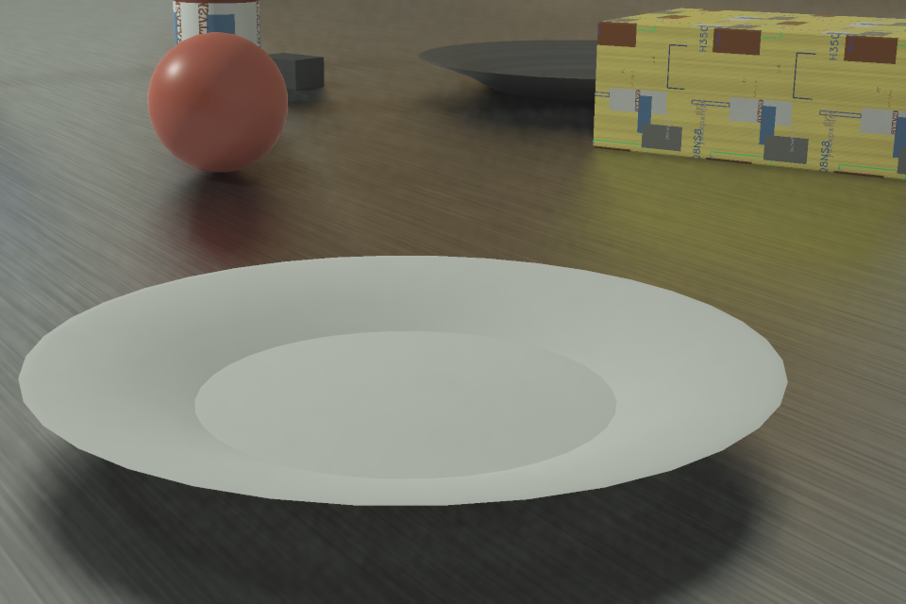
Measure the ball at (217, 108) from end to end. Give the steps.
Physical span ≈ 6.5 cm
Edges: (217, 32), (217, 172)
Apparent span = 172 - 32 = 140 px
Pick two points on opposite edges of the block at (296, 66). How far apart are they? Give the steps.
Physical span ≈ 2.5 cm
Edges: (296, 54), (296, 90)
Apparent span = 90 - 54 = 36 px
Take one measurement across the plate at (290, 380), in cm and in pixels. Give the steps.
Physical span ≈ 18.4 cm
Edges: (19, 380), (786, 380)
Apparent span = 786 - 19 = 767 px
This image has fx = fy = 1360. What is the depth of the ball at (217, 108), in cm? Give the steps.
Depth = focal length * physical span / apparent span = 1360 * 6.5 / 140 = 63.1 cm
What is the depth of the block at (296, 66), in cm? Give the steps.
Depth = focal length * physical span / apparent span = 1360 * 2.5 / 36 = 94.4 cm
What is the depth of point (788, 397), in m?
0.365
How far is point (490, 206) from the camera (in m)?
0.593
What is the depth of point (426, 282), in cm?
42.5
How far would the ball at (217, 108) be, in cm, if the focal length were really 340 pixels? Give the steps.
Depth = focal length * physical span / apparent span = 340 * 6.5 / 140 = 15.8 cm
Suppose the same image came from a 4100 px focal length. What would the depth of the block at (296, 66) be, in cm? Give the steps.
Depth = focal length * physical span / apparent span = 4100 * 2.5 / 36 = 284.7 cm
